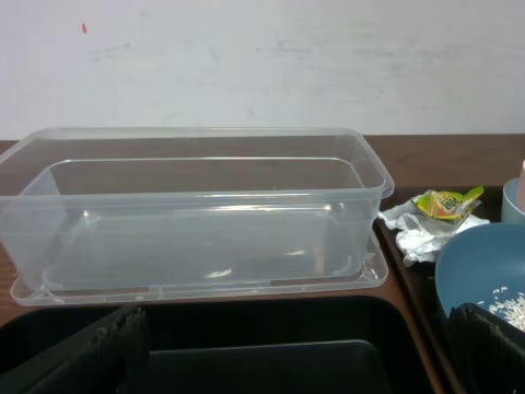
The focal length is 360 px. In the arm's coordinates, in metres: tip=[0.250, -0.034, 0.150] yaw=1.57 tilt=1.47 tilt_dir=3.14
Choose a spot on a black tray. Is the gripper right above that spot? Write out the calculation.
Black tray: pixel (219, 327)
Spot straight below the gripper: below the picture
Gap right in the picture ≈ -0.048 m
Gap up in the picture ≈ 0.105 m
Picture right, in the arm's axes = (cos(yaw), sin(yaw)) = (cos(1.57), sin(1.57)) = (0.001, 1.000)
Picture up, in the arm's axes = (-sin(yaw), cos(yaw)) = (-1.000, 0.001)
Move = gap right × picture right + gap up × picture up = -0.048 × (0.001, 1.000) + 0.105 × (-1.000, 0.001) = (-0.105, -0.048) m
Target = tip + move = (0.250, -0.034) + (-0.105, -0.048) = (0.145, -0.082) m
Length of the move = √((-0.105)² + (-0.048)²) = 0.115 m
Lined up (within 0.02 m)? 0.115 ≥ 0.02, so no
